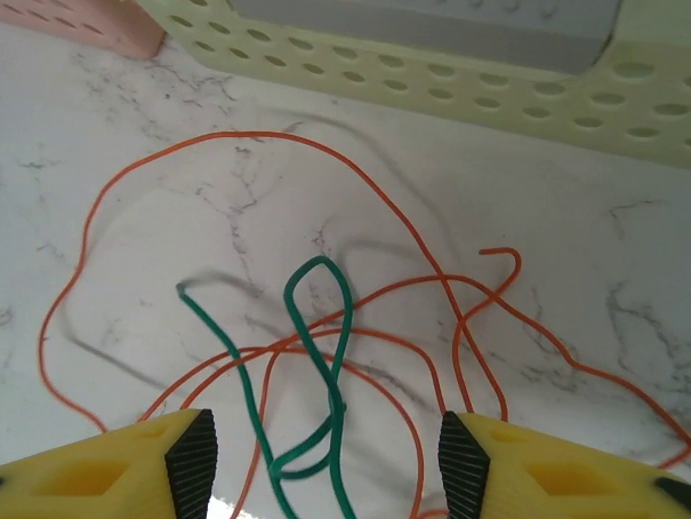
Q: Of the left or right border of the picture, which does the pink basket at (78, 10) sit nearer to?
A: left
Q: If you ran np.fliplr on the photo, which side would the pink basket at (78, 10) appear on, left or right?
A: right
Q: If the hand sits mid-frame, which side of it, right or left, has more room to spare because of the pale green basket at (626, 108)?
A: left
